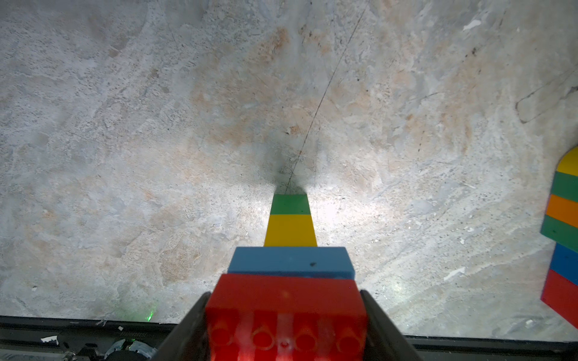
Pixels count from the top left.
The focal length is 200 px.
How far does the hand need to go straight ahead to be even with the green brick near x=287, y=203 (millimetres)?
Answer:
84 millimetres
